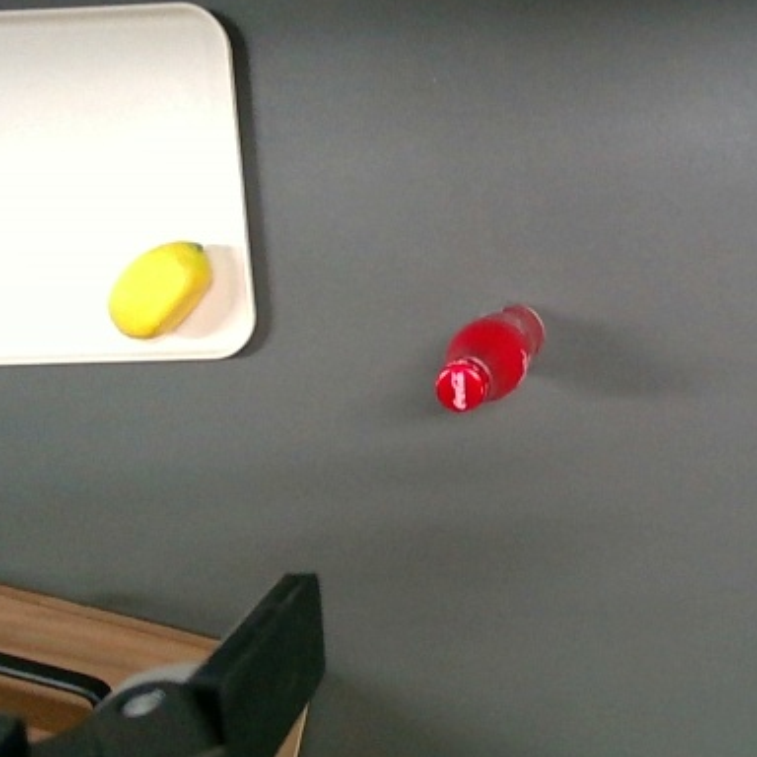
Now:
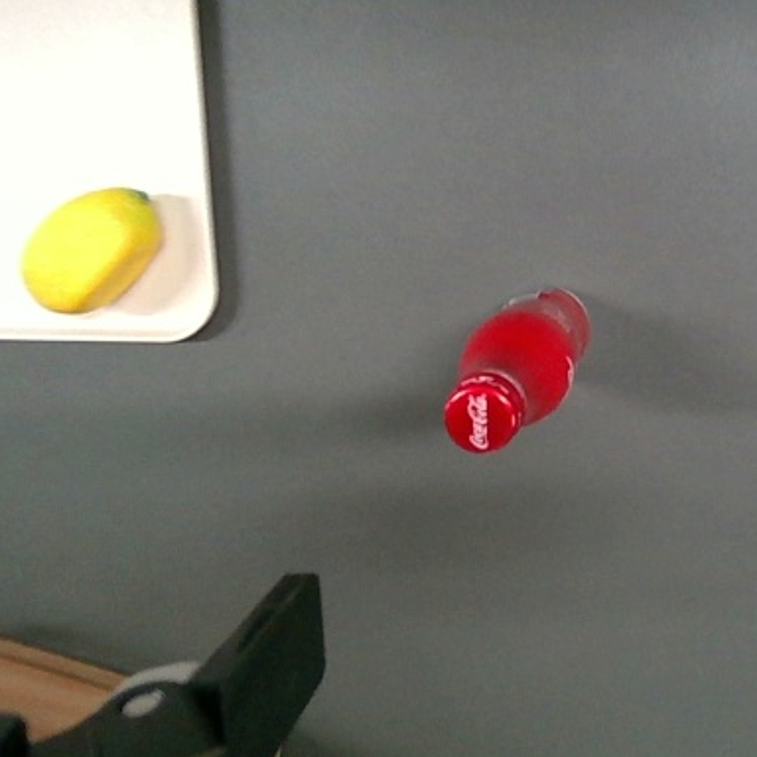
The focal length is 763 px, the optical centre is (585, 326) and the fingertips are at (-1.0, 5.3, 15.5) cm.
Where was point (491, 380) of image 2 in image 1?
[466, 362]
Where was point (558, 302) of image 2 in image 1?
[517, 314]
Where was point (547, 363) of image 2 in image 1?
[507, 353]
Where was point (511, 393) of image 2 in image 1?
[480, 371]
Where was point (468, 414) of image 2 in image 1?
[451, 386]
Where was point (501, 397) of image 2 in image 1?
[473, 374]
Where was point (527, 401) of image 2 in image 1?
[492, 377]
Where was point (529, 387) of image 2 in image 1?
[494, 368]
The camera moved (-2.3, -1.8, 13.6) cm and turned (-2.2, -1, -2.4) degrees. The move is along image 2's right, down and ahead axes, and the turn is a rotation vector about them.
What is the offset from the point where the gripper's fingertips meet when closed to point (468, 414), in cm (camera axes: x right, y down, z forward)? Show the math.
In image 1: (451, 386)
Lens distortion: small
Without the rotation = (451, 386) rotated by (2.2, 1, 2.4) degrees = (463, 351)
Parallax in y = 351 − 414 = -63 px
Pixels from centre = 351 − 326 = 25 px
Depth = (focal length × move down − pixels from centre × move ahead) / parallax = (763 × (-1.8) − 25 × 13.6) / (-63) = (-1373.4 − 340) / (-63) = -1713.4 / (-63) = 27.2 cm
Right of the camera = (x − centre x) × depth / focal length = (468 − 585) × 27.2 / 763 = -4.2 cm
Down from the camera = (y − centre y) × depth / focal length = (414 − 326) × 27.2 / 763 = 3.1 cm
Offset = (right, down, depth) − fingertips = (-4.2, 3.1, 27.2) − (-1.0, 5.3, 15.5) = (-3.2, -2.2, 11.7) cm
Between the fingers? no
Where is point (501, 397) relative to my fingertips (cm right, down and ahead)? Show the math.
In image 1: (473, 374)
Lens distortion: small
Without the rotation = (473, 374) rotated by (2.2, 1, 2.4) degrees = (485, 340)
Parallax in y = 340 − 397 = -57 px
Pixels from centre = 340 − 326 = 14 px
Depth = (focal length × move down − pixels from centre × move ahead) / parallax = (763 × (-1.8) − 14 × 13.6) / (-57) = (-1373.4 − 190.4) / (-57) = -1563.8 / (-57) = 27.4 cm
Right of the camera = (x − centre x) × depth / focal length = (501 − 585) × 27.4 / 763 = -3.0 cm
Down from the camera = (y − centre y) × depth / focal length = (397 − 326) × 27.4 / 763 = 2.5 cm
Offset = (right, down, depth) − fingertips = (-3.0, 2.5, 27.4) − (-1.0, 5.3, 15.5) = (-2.0, -2.8, 11.9) cm
Between the fingers? no
